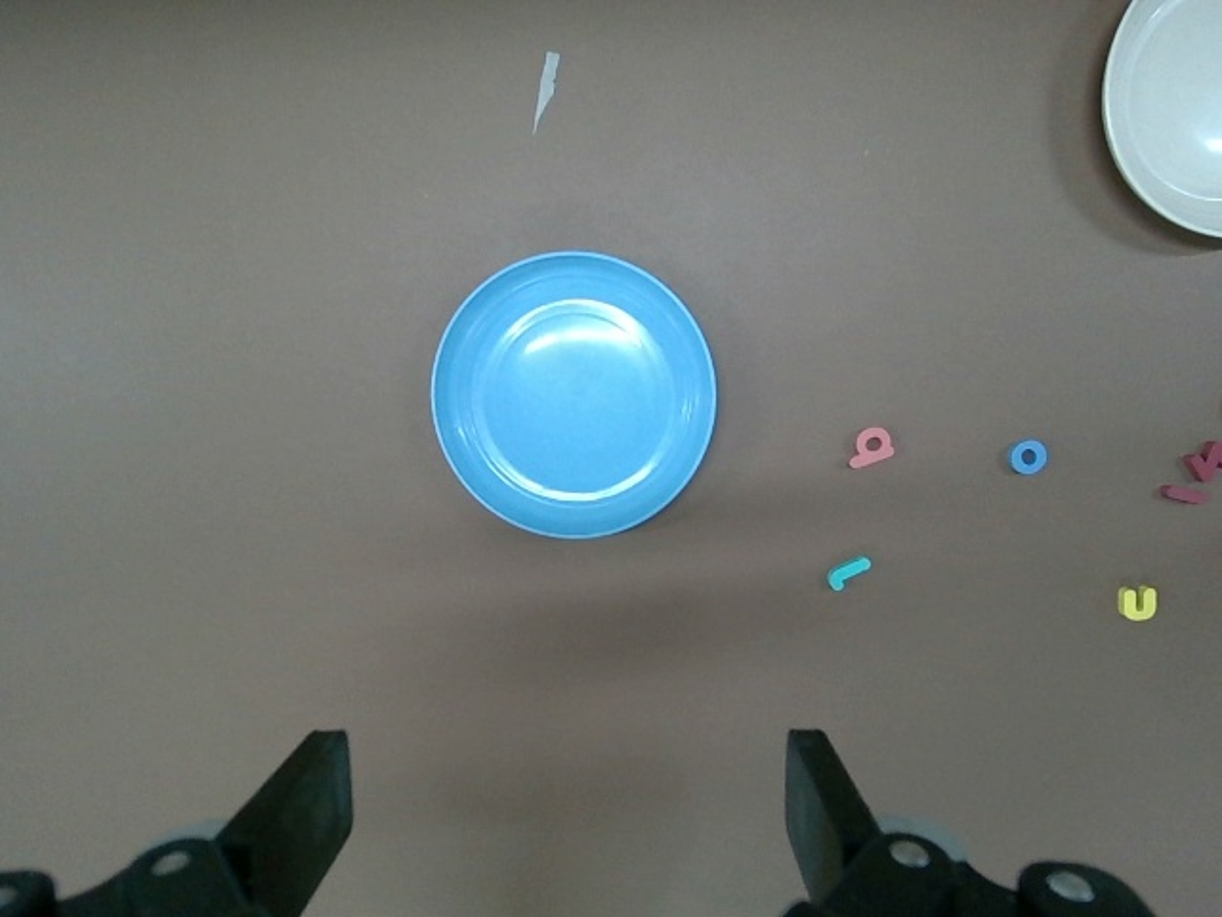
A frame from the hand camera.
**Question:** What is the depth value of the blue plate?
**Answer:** 52.9cm

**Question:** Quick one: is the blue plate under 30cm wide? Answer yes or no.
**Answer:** yes

